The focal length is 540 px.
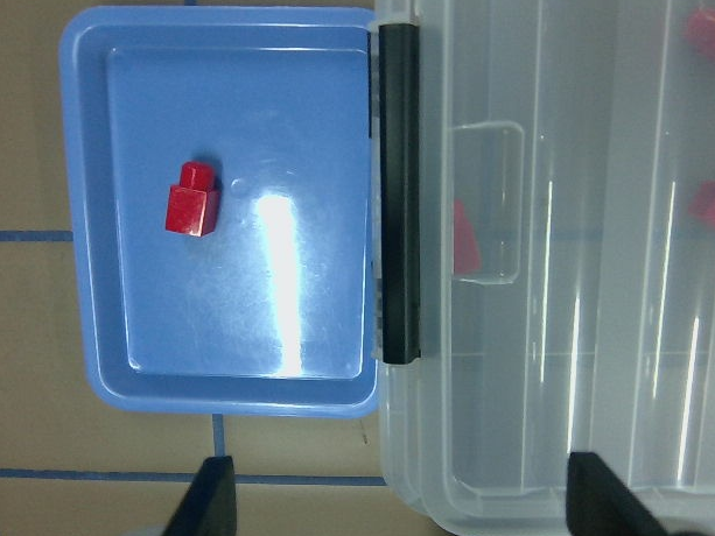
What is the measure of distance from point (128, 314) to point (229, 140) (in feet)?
0.59

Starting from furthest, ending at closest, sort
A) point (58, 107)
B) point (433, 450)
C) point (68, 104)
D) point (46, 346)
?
point (46, 346) → point (58, 107) → point (68, 104) → point (433, 450)

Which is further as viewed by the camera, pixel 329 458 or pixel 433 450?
pixel 329 458

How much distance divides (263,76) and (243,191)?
0.09 m

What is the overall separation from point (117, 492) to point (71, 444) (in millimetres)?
64

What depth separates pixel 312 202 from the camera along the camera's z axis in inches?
17.87

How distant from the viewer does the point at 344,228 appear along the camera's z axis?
45.7cm

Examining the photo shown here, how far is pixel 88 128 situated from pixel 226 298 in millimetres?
176

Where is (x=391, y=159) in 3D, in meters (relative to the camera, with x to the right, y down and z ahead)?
(0.017, -0.055, 0.271)

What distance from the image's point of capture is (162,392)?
47.8 cm

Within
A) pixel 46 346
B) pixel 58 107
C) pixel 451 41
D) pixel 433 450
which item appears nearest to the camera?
pixel 451 41

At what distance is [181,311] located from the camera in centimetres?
47.9

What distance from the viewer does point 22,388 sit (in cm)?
50.3

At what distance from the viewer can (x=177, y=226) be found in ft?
1.42

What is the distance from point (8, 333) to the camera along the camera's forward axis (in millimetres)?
491

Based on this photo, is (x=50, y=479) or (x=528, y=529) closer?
(x=528, y=529)

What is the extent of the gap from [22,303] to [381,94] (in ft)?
1.31

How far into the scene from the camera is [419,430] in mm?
307

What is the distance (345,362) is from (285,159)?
18.5 cm

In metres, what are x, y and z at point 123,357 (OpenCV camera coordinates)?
(-0.210, 0.080, 0.484)

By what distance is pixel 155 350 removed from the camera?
0.49 m

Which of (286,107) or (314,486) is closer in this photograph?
(286,107)

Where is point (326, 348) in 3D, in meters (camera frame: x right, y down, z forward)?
(-0.028, 0.072, 0.480)
